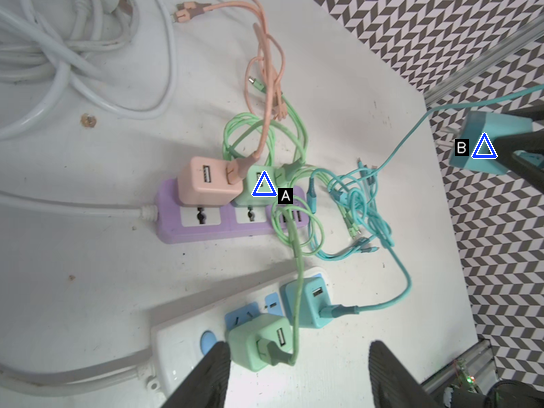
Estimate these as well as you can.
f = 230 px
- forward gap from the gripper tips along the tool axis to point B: 13.5 cm
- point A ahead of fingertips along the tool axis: 13.6 cm
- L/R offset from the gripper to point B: 15.9 cm right
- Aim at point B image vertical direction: Up
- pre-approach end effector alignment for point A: 2.4 cm left, 2.6 cm up
